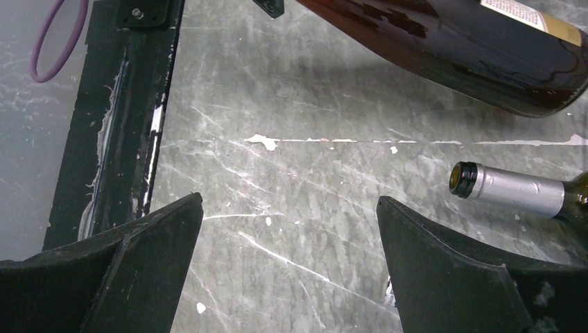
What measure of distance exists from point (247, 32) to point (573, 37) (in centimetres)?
30.1

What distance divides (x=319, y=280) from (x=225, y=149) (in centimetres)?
16.5

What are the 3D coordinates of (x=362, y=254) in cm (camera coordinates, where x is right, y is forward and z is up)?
(5.9, 27.9, -8.4)

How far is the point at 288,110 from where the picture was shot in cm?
32.4

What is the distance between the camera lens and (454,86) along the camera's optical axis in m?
0.25

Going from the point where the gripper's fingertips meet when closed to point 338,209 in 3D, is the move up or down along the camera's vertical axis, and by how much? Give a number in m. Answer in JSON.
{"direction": "down", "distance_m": 0.025}

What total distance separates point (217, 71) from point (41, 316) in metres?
0.32

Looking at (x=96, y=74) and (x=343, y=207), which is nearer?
(x=343, y=207)

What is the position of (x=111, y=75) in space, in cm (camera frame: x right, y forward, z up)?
(-23.1, 36.7, 11.0)

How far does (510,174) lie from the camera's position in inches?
8.61

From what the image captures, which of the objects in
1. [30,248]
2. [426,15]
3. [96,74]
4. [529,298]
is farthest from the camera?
[96,74]

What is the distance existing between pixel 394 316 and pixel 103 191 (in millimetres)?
329

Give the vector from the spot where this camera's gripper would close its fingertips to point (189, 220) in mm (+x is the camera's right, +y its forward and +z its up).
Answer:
(-44, -14, -6)

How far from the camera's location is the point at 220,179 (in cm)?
31.9

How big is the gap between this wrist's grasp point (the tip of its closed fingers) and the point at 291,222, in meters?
0.15

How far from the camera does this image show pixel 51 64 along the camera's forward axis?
0.39 meters

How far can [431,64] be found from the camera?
238 mm

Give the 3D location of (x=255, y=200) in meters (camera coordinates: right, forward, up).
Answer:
(-0.045, 0.307, -0.036)

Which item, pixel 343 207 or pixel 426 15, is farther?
pixel 343 207

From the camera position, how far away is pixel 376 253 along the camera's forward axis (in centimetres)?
27.8

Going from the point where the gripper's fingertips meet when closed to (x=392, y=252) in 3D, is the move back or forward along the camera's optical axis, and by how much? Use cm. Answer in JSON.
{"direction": "back", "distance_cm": 2.6}

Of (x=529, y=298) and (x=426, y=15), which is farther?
(x=426, y=15)

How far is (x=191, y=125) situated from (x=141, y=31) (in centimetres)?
15.1

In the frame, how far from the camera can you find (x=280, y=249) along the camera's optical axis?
29.2 cm

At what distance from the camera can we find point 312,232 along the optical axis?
0.29 metres

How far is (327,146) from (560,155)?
212 mm

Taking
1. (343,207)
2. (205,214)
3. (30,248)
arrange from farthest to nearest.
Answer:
1. (30,248)
2. (205,214)
3. (343,207)
